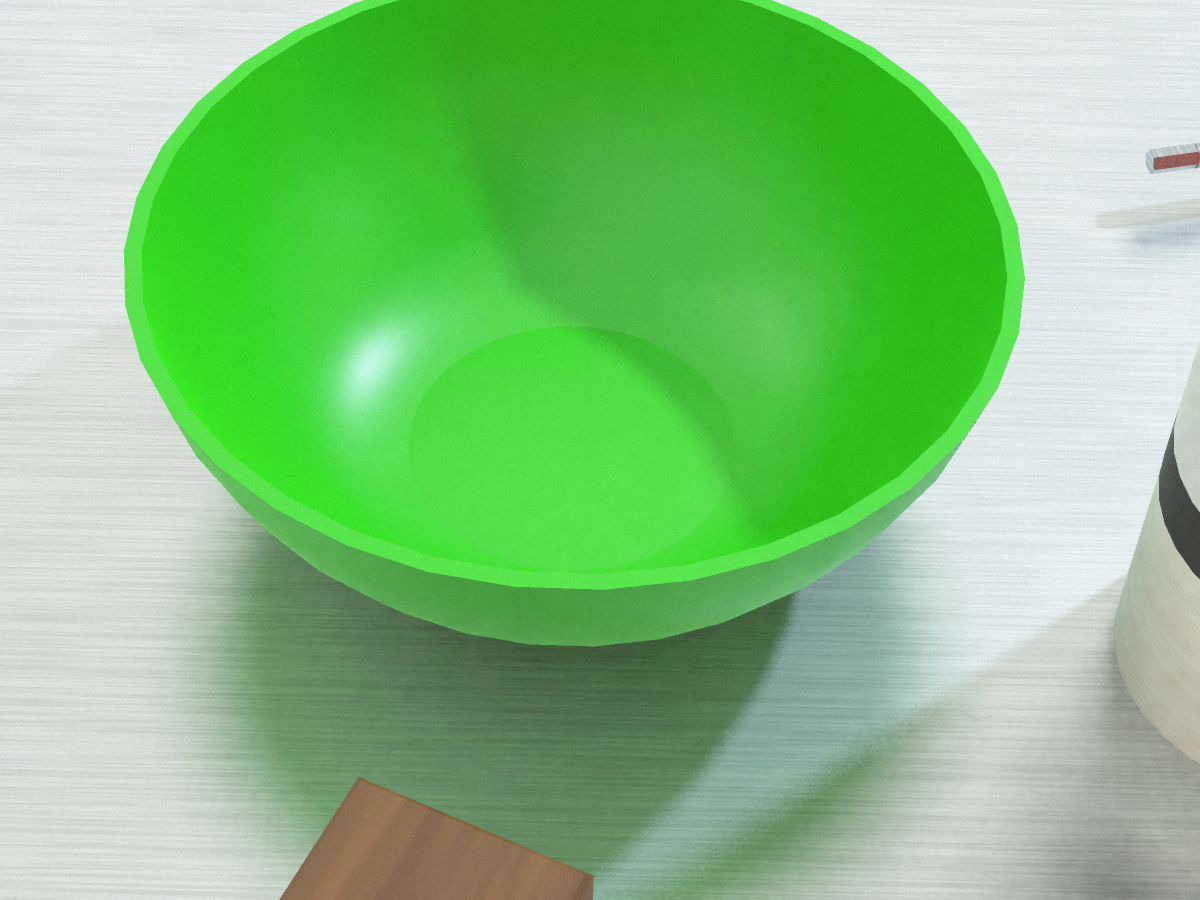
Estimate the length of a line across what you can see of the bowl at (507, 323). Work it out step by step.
Actual size ~ 14.8 cm
Endpoints: (130, 323), (1019, 323)
Apparent size = 1019 - 130 = 889 px
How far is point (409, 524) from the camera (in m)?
0.415
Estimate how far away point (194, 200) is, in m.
0.410
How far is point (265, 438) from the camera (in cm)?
40.7
